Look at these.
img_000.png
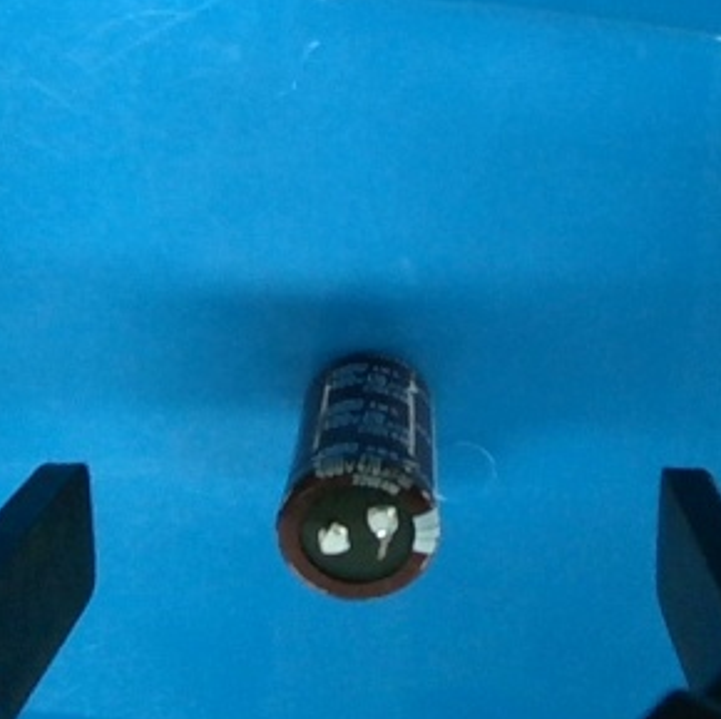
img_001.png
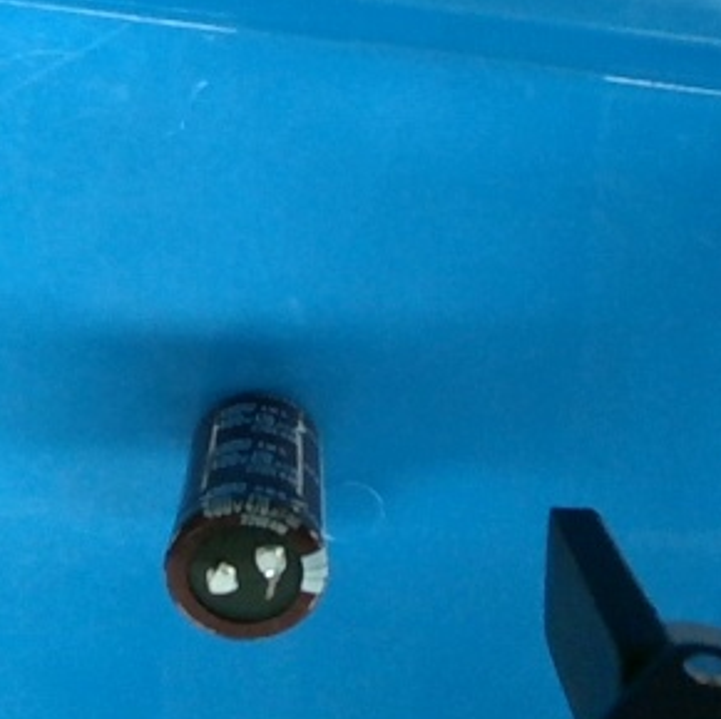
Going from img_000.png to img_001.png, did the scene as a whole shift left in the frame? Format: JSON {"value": "yes"}
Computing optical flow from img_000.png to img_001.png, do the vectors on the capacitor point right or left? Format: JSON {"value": "left"}
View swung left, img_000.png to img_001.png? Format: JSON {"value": "no"}
